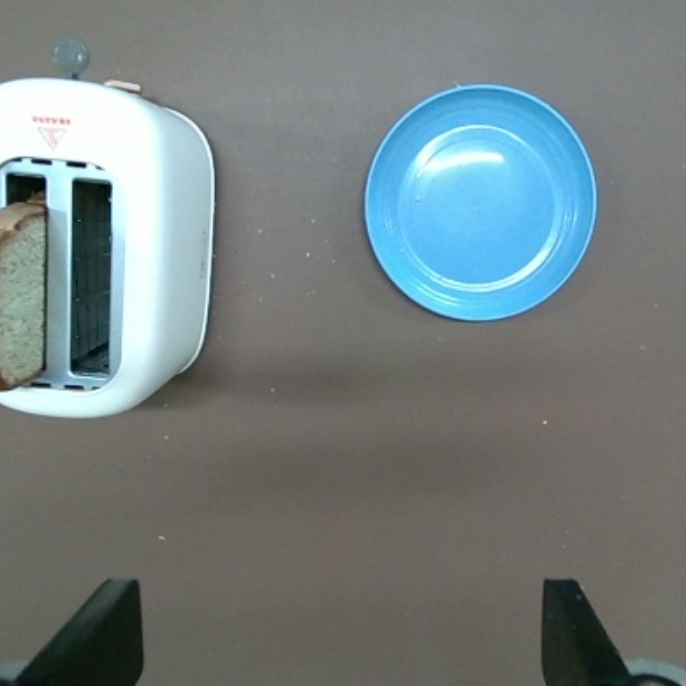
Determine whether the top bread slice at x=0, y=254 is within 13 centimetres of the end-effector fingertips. No.
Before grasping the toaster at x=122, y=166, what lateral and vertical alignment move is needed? 15.9 centimetres to the left and 14.7 centimetres up.
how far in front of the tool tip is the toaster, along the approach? About 28.1 centimetres.
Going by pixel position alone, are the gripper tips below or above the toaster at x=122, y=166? Below.
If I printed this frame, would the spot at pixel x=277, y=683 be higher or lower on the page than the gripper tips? Lower.
